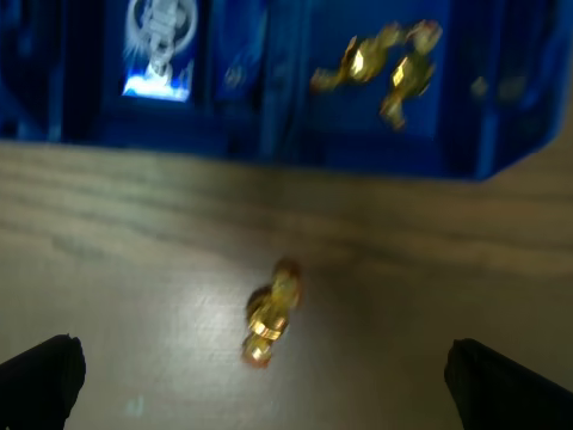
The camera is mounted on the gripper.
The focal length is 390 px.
Calculate the tool-frame translation, excluding approach, that aligns the gripper with the blue-wrapped candy at (158, 54). Measure in centimetres. Leave out the unit. Positive means right and up.
Answer:
-5.3, 5.6
In 3D, how far are the fingertips from the single loose gold foil candy at (271, 313)? Measure in centimetres. Leave out the unit.
Answer:
11.4
Would the gripper still be short of the blue-wrapped candy at (158, 54) after advancing 27 cm in the direction it points? (Y/N)
Answer:
N.
